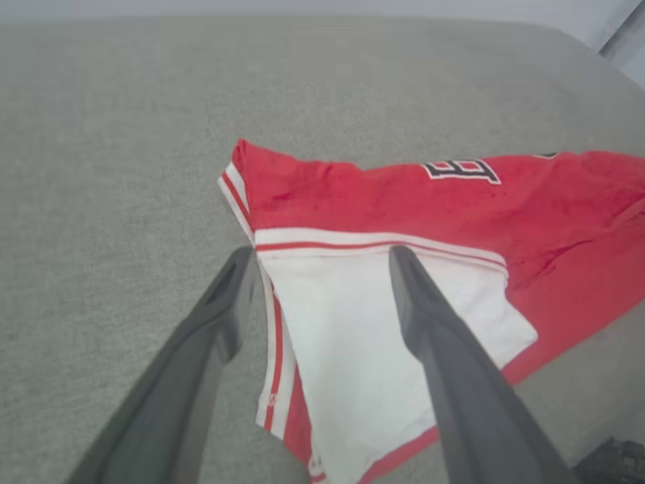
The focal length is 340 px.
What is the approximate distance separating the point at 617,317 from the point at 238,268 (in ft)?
1.00

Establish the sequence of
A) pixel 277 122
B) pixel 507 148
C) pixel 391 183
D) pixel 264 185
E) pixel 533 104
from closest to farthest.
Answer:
pixel 264 185, pixel 391 183, pixel 277 122, pixel 507 148, pixel 533 104

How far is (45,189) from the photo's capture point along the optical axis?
211mm

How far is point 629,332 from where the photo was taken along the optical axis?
0.25 m

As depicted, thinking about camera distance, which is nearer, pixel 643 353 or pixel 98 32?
pixel 643 353

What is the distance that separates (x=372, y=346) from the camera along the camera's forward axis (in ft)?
0.62

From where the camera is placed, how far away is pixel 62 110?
24.9cm

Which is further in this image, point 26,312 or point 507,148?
point 507,148

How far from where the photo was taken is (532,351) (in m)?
0.22

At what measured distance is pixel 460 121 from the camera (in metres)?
0.32

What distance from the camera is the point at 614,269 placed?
261 mm

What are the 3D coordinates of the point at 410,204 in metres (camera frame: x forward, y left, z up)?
(0.243, -0.064, 0.028)

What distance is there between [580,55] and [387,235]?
51.9cm

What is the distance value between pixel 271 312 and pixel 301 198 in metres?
0.07

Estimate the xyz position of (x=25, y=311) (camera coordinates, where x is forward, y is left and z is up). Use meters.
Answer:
(0.175, 0.152, -0.036)

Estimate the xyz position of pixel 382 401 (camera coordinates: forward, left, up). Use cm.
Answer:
(17.9, -3.2, -8.4)

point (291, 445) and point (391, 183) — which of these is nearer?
point (291, 445)

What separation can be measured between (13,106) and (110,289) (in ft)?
0.58

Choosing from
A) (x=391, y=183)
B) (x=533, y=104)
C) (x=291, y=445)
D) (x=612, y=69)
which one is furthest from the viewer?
(x=612, y=69)

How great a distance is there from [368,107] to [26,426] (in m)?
0.31

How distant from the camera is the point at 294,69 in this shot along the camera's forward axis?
1.051ft

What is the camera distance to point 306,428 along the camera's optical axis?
170mm

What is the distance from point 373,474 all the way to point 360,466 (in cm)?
1.3
